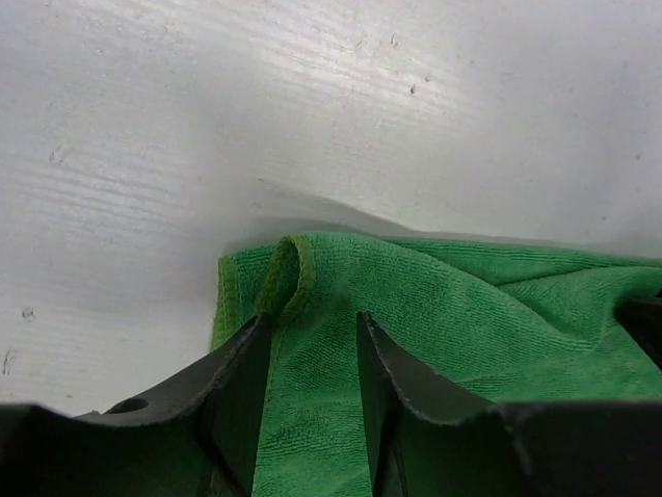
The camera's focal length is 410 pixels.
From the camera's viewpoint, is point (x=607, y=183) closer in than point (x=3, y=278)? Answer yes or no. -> No
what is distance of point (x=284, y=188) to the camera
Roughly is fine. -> 153 mm
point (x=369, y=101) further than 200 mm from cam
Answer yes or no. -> No
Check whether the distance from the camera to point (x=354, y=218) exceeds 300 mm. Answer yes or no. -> No
